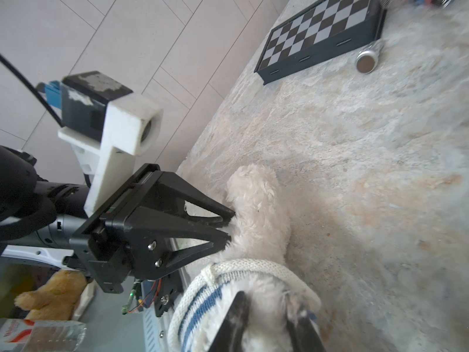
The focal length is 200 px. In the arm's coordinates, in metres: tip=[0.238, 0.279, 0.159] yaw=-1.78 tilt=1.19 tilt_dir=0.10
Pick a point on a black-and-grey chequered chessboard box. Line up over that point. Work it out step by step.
Black-and-grey chequered chessboard box: at (335, 26)
Where the gripper would land: (351, 319)
Gap right in the image ≈ 0.092 m (measured in the arm's xy plane; from this camera angle, the point appears left of the landing spot)
Gap up in the image ≈ 0.380 m
Image right, in the arm's axes = (cos(yaw), sin(yaw)) = (cos(-1.78), sin(-1.78)) = (-0.208, -0.978)
Image up, in the arm's axes = (-sin(yaw), cos(yaw)) = (0.978, -0.208)
Move = gap right × image right + gap up × image up = 0.092 × (-0.208, -0.978) + 0.380 × (0.978, -0.208) = (0.353, -0.169) m
New position = tip + move = (0.238, 0.279) + (0.353, -0.169) = (0.591, 0.110) m
Length of the move = √(0.353² + (-0.169)²) = 0.391 m
Lined up before the move (within 0.02 m)? 0.391 ≥ 0.02, so no
